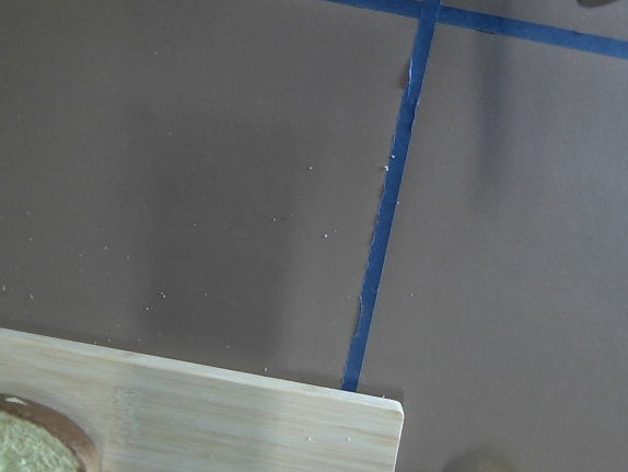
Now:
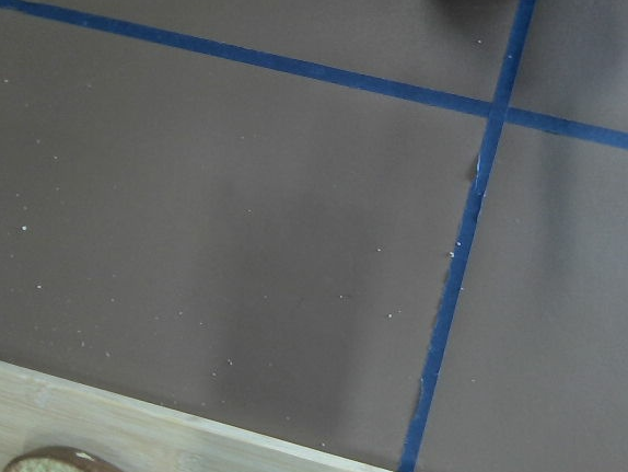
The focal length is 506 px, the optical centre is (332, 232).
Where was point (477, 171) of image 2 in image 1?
[409, 77]
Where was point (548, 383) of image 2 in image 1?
[487, 292]
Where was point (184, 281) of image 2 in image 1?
[105, 214]
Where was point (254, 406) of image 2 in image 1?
[192, 337]
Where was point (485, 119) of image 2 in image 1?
[416, 20]
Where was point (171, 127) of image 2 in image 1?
[73, 44]
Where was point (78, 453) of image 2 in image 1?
[8, 399]
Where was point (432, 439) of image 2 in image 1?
[374, 355]
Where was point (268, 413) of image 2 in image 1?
[207, 343]
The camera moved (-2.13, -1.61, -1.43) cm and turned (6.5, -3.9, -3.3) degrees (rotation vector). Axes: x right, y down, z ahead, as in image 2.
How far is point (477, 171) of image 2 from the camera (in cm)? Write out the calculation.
In image 1: (409, 77)
Lens distortion: small
Corrected for the turn = (409, 77) rotated by (-6.5, 3.9, 3.3) degrees = (449, 142)
Disparity in y = 142 - 171 = -29 px
Pixels from centre = 142 - 232 = -90 px
Depth = (focal length × move down - pixels from centre × move ahead) / disparity = (506 × (-1.61) - (-90) × (-1.43)) / (-29) = (-814.66 - 128.7) / (-29) = -943.36 / (-29) = 32.5 cm
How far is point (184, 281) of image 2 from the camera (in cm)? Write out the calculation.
In image 1: (105, 214)
Lens distortion: small
Corrected for the turn = (105, 214) rotated by (-6.5, 3.9, 3.3) degrees = (145, 259)
Disparity in x = 145 - 184 = -39 px
Pixels from centre = 145 - 332 = -187 px
Depth = (focal length × move right - pixels from centre × move ahead) / disparity = (506 × (-2.13) - (-187) × (-1.43)) / (-39) = (-1077.78 - 267.41) / (-39) = -1345.19 / (-39) = 34.5 cm
